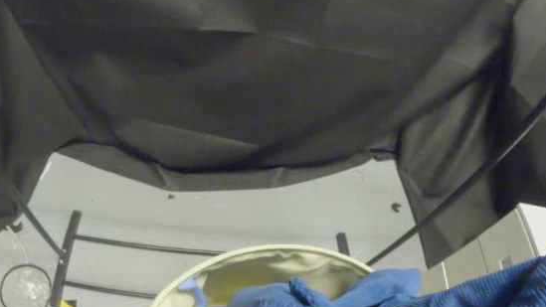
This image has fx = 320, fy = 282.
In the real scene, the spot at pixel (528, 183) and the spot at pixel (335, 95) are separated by 76.1 cm, point to point.
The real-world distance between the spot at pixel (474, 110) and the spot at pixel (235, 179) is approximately 100.5 cm.
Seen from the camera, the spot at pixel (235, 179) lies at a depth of 100.3 cm.
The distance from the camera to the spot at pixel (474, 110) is 110.6 cm.
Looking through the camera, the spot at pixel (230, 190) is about 96.6 cm away.
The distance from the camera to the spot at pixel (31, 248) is 61.9 cm.
